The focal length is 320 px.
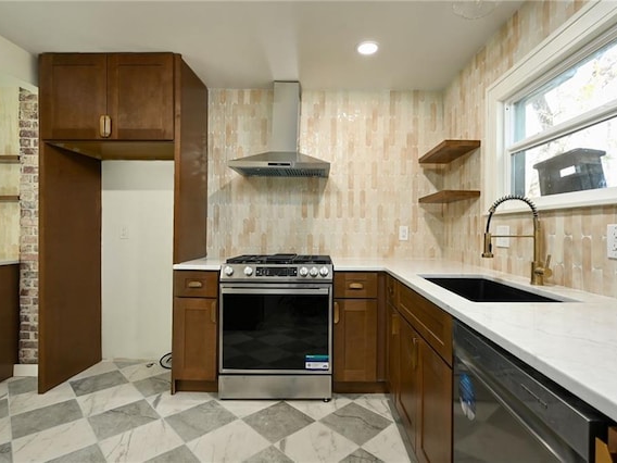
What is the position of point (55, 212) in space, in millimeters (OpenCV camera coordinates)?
(-1832, -138, 2372)

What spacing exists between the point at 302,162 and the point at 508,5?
4.88 feet

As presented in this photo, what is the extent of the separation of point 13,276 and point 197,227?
1404mm

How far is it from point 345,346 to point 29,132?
9.52 ft

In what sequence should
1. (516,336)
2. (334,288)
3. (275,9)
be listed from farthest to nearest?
(334,288) → (275,9) → (516,336)

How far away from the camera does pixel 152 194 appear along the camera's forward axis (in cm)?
279

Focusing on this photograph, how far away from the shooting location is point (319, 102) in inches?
110

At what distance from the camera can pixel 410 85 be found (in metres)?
2.65

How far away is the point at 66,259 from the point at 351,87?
2654 millimetres

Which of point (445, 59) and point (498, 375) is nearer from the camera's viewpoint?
point (498, 375)

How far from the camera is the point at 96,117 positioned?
2.27 meters

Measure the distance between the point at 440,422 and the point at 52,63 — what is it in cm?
317

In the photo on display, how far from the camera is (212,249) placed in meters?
2.83

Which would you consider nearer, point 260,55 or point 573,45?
point 573,45

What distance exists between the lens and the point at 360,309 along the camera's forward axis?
216cm

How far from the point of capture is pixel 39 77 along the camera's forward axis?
7.58 ft

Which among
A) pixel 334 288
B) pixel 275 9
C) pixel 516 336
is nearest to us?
pixel 516 336

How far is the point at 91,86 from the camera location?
89.6 inches

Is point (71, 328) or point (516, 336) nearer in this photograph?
point (516, 336)

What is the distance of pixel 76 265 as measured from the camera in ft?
8.40

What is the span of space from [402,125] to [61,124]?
2.61 m

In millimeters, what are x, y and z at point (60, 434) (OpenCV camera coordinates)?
(-1390, 1139, 1830)

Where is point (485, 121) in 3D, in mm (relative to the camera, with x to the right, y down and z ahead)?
(1167, -727, 2035)
